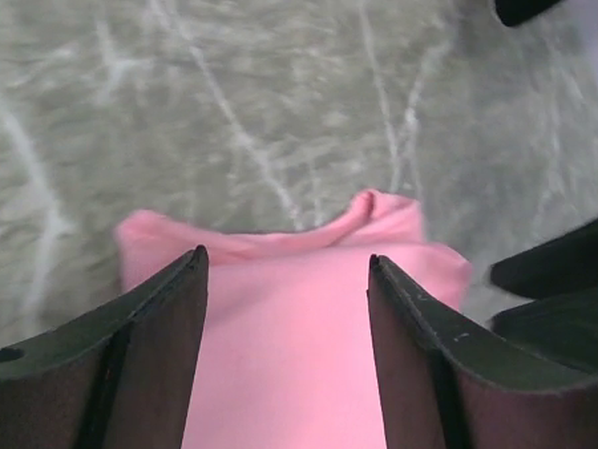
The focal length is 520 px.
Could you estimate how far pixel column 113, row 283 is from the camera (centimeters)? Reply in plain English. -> The z-distance from the camera to pixel column 113, row 283 is 24.6 centimeters.
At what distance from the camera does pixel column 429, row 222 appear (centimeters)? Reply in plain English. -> The camera is separated from pixel column 429, row 222 by 38.7 centimeters.
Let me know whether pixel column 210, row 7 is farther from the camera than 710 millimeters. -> no
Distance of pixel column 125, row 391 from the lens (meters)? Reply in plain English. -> Measured from the camera, pixel column 125, row 391 is 0.088 meters away.
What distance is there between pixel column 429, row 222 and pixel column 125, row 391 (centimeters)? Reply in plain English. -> The distance separating pixel column 429, row 222 and pixel column 125, row 391 is roughly 32.6 centimeters.
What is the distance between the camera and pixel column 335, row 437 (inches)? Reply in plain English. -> Relative to the camera, pixel column 335, row 437 sits at a depth of 11.0 inches.
